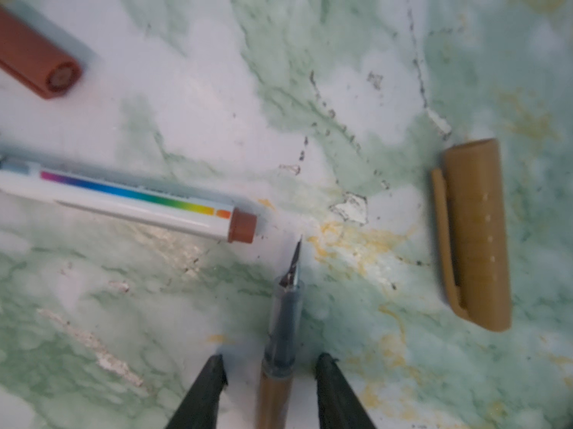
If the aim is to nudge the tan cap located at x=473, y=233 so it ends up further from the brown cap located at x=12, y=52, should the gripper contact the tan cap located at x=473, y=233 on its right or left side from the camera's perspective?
left
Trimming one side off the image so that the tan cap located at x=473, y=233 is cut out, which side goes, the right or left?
right
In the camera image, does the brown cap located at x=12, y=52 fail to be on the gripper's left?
no
